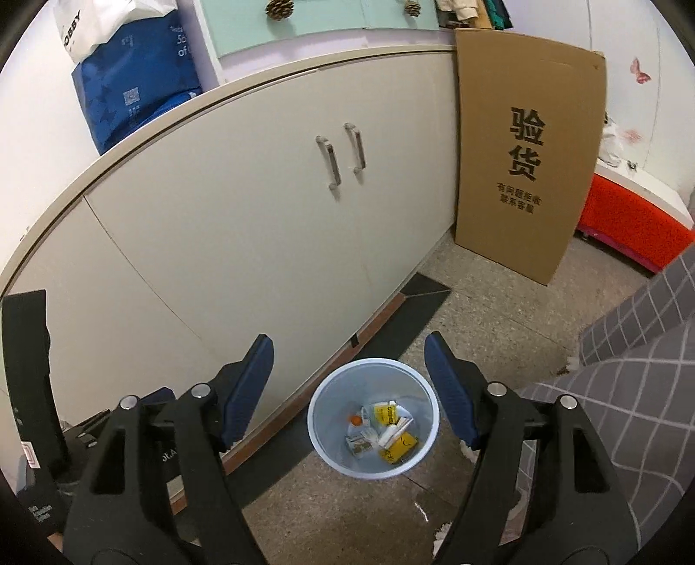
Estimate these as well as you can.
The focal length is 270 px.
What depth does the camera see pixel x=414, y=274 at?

I'd say 981 millimetres.

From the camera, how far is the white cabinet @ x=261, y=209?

390 millimetres, roughly.

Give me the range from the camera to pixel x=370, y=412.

Its depth is about 618 millimetres.

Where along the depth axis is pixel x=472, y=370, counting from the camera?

Depth: 85 millimetres.

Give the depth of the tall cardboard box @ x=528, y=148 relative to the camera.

It's 586 millimetres away.

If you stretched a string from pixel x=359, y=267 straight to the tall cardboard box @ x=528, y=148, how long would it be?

602 millimetres

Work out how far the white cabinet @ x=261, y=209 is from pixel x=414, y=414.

579 millimetres

